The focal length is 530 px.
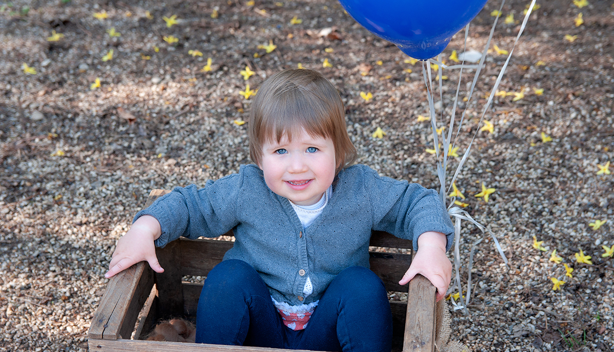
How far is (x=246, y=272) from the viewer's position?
5.51ft

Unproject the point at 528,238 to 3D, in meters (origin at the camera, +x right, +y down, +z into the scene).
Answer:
(0.98, 0.28, 2.37)

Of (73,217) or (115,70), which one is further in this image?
(115,70)

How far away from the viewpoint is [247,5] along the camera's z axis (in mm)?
4203

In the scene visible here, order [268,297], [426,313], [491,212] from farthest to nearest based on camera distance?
[491,212], [268,297], [426,313]

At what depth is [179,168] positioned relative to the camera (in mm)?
2814

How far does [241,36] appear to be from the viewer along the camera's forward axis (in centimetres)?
380

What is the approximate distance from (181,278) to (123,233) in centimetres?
52

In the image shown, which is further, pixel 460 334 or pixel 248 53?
pixel 248 53

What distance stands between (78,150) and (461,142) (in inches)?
82.3

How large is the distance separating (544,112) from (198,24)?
242cm

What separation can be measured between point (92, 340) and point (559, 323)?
64.6 inches

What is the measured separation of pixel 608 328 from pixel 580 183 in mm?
810

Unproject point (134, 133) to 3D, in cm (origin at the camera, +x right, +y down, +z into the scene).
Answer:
(-98, -24, 303)

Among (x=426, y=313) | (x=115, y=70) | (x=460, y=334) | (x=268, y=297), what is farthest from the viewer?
(x=115, y=70)

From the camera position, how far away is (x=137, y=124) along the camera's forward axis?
10.1 ft

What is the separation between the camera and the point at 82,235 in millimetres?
2477

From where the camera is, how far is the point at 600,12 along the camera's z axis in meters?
3.77

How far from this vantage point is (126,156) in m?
2.89

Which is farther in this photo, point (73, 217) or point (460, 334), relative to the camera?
point (73, 217)

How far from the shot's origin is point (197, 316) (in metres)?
1.66

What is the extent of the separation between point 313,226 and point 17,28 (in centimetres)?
335

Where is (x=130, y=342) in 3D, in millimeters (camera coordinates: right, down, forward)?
(-454, 426, 1372)
